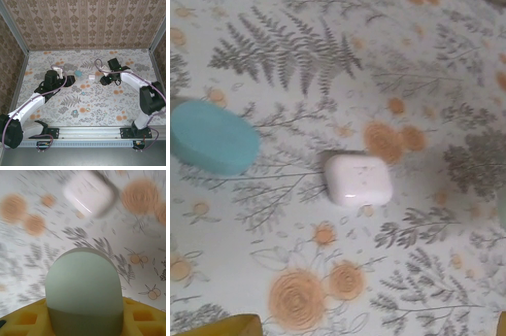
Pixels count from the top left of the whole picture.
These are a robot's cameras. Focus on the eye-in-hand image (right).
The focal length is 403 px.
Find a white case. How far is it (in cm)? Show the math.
Position in the image: (358, 180)
Opposite edges: (358, 154), (358, 207)
Apparent size = 207 − 154 = 53 px
Real size ≈ 4.5 cm
Distance from the camera = focal length × real size ÷ apparent size = 403 × 4.5 ÷ 53 = 34.2 cm
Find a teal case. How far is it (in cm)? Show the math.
Position in the image: (212, 137)
Opposite edges: (202, 169), (223, 108)
Apparent size = √((223 − 202)² + (169 − 108)²) = 65 px
Real size ≈ 4.4 cm
Distance from the camera = focal length × real size ÷ apparent size = 403 × 4.4 ÷ 65 = 27.3 cm
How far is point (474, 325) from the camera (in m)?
0.35
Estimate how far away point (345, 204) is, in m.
0.32
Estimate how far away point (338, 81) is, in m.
0.39
